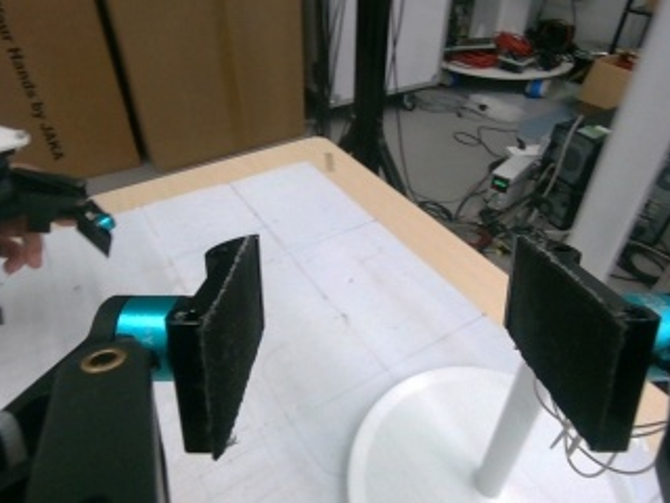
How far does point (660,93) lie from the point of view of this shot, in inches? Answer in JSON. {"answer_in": 5.5}
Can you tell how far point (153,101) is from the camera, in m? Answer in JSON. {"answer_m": 1.790}
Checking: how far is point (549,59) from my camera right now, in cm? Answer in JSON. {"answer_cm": 275.1}
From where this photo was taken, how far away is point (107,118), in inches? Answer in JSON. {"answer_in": 71.8}
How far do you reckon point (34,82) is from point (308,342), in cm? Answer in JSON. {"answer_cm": 171.7}
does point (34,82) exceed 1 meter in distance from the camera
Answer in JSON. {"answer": true}
